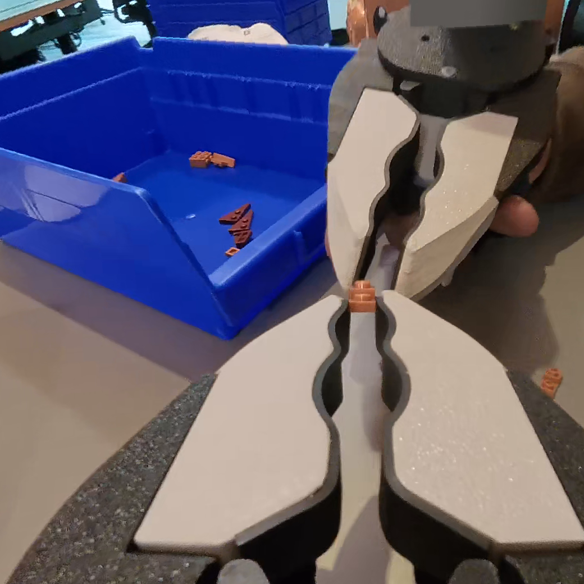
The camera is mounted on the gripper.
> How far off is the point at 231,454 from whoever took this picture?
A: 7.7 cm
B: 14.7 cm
A: 7.7 cm
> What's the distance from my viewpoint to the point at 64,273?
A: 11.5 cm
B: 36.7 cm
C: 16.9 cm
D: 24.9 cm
B: 36.7 cm
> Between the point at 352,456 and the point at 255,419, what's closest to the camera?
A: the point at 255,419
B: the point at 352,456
A: the point at 255,419
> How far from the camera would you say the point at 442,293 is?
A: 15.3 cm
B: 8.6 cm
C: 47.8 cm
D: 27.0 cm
D: 27.0 cm
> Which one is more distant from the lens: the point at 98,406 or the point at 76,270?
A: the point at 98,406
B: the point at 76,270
B: the point at 76,270
